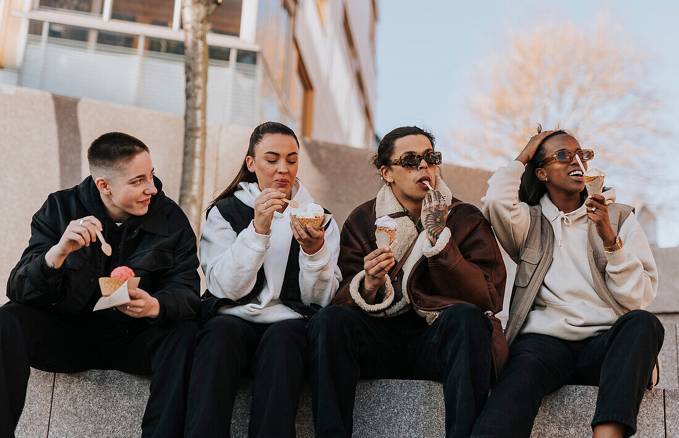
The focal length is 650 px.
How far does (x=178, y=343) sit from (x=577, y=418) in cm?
199

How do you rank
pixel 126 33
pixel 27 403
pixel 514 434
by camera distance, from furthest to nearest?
1. pixel 126 33
2. pixel 27 403
3. pixel 514 434

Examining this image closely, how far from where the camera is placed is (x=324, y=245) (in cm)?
347

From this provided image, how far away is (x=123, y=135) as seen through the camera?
3543 mm

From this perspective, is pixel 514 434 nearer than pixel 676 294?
Yes

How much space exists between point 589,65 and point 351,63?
22.9ft

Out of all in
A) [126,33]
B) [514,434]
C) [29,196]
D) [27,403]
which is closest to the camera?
[514,434]

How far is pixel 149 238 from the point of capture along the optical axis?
11.5 feet

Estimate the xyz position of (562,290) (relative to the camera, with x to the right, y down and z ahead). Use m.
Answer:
(1.25, 0.40, 3.62)

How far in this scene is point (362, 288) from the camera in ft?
11.3

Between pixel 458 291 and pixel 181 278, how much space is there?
4.82 feet

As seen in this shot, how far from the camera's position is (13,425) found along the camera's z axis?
2871mm

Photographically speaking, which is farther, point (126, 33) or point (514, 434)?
point (126, 33)

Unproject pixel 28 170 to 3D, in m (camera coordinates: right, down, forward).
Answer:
(-2.88, -0.45, 6.00)

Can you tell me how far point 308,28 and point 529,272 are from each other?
422 inches

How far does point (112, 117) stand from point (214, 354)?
164 inches

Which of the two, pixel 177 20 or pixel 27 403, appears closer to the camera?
pixel 27 403

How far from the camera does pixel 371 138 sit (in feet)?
80.1

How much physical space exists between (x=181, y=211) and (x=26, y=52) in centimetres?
554

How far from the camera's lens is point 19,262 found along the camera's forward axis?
3244 mm

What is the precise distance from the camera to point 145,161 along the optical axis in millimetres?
3516

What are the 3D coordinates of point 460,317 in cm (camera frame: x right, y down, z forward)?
(56, 45, 299)

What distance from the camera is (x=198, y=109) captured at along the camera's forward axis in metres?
6.31
